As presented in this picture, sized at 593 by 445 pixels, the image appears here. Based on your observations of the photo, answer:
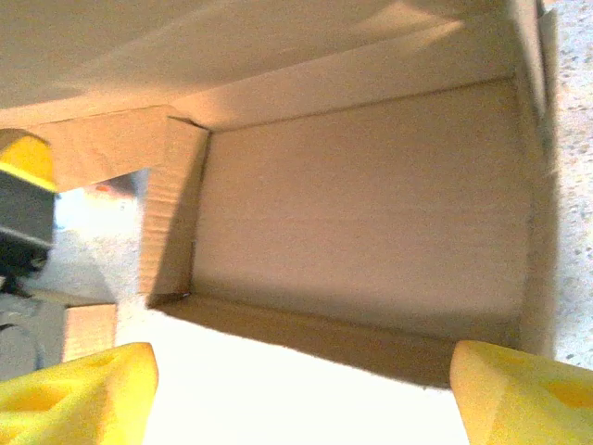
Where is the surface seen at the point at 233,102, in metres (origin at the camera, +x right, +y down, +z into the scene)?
(-0.048, -0.092, 0.270)

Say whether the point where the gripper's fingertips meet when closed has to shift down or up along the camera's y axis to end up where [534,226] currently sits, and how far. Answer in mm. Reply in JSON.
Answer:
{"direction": "up", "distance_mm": 34}

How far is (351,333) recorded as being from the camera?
24.1 centimetres

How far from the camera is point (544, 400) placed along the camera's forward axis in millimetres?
62

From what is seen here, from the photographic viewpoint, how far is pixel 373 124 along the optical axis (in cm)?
25.2

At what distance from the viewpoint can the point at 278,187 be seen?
29.7 cm

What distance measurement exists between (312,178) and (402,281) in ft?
0.334

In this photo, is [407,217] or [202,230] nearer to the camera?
[407,217]

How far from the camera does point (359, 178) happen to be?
0.841 feet

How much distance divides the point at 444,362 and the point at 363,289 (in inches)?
2.73

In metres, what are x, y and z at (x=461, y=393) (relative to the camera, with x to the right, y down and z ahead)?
(0.041, 0.041, 0.089)

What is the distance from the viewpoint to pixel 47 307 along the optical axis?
389 mm

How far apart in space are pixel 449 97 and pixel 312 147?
10.2 cm

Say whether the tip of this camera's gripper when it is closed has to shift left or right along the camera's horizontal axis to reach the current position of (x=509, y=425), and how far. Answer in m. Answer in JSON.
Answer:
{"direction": "right", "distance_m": 0.040}

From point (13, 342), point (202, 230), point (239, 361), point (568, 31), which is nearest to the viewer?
point (568, 31)

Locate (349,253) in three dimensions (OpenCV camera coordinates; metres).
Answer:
(0.036, 0.019, 0.256)

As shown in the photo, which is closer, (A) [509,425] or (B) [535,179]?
(A) [509,425]

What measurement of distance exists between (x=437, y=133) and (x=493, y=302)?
0.107 m

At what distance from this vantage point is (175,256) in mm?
328

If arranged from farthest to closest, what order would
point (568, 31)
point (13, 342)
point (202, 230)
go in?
point (13, 342)
point (202, 230)
point (568, 31)

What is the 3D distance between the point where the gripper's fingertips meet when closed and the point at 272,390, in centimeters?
21.6

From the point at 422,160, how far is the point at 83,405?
0.715ft

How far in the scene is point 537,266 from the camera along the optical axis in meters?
0.191

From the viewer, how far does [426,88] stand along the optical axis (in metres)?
0.227

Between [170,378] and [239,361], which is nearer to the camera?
[239,361]

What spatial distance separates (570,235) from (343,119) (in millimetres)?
158

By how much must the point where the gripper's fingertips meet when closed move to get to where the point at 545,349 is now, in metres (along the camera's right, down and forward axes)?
(0.123, 0.027, 0.088)
